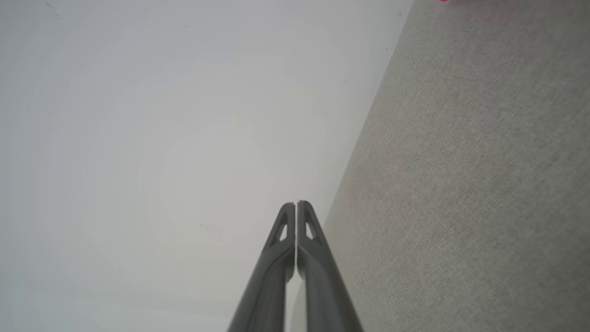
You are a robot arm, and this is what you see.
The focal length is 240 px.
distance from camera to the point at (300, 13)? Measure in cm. 46.2 centimetres.
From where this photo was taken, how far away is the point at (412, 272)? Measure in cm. 21.0 centimetres.
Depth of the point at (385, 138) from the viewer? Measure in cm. 30.6 centimetres.
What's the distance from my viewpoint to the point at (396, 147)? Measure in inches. 10.8 inches.
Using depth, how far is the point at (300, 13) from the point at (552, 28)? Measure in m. 0.419 metres.
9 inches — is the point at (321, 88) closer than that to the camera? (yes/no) No.
